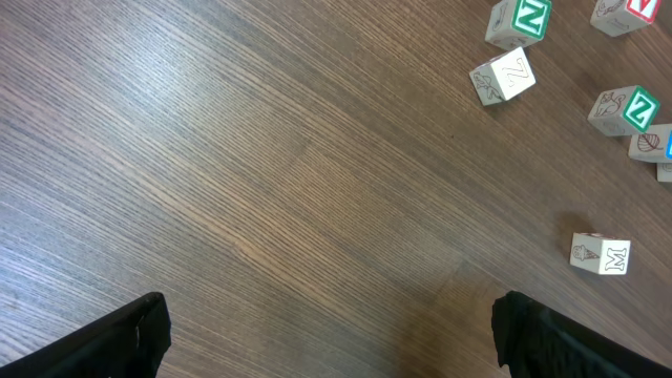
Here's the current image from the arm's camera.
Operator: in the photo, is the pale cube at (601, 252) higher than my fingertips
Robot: Yes.
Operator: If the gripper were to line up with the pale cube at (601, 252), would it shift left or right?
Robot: Right.
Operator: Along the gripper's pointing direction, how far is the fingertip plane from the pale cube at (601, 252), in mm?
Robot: 162mm.
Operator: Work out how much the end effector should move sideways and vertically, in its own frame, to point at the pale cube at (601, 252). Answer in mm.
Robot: 223mm right and 100mm down.
